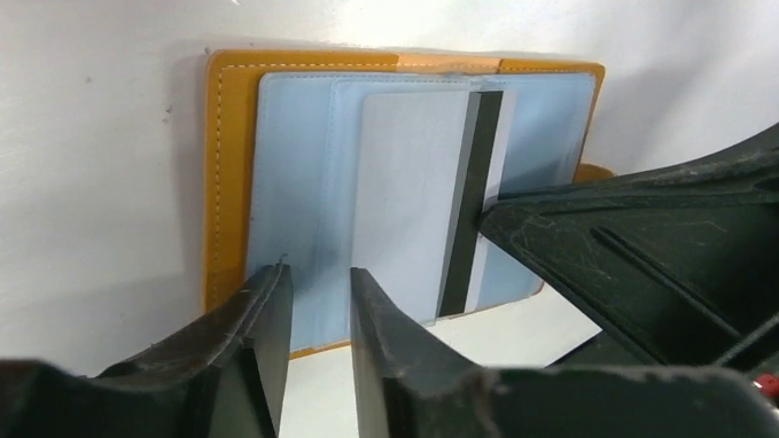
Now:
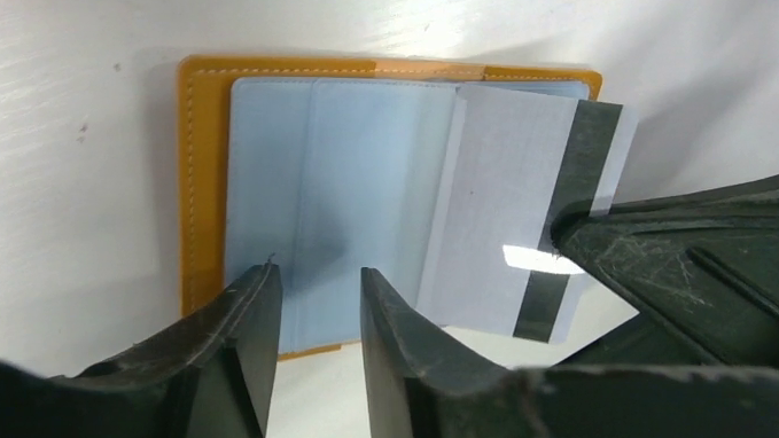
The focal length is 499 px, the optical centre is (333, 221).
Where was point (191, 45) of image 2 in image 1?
[222, 40]
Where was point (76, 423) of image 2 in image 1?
on the gripper
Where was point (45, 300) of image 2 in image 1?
[68, 300]
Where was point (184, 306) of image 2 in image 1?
[206, 305]
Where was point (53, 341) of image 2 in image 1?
[74, 342]
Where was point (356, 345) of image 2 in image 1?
hidden
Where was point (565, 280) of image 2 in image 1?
moved
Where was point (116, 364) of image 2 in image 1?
on the gripper
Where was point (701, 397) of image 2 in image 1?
on the gripper
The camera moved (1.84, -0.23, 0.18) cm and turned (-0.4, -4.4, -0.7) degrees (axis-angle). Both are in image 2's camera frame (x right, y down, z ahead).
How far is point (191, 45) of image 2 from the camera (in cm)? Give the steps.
Match in image 1: (222, 40)
Lens distortion: small
With the camera's turn undone = (222, 40) rotated by (0.4, 4.4, 0.7) degrees = (264, 37)
Disparity in x = 264 - 191 = 73 px
Pixels from centre = 264 - 333 = -69 px
Depth = (focal length · move right - pixels from centre · move ahead) / disparity = (499 · 1.84 - (-69) · 0.18) / 73 = (918.16 - (-12.42)) / 73 = 930.58 / 73 = 12.7 cm
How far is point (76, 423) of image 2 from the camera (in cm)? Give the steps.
Match in image 1: it moves with the camera, so can't triangulate
Estimated depth ≈ 4.4 cm
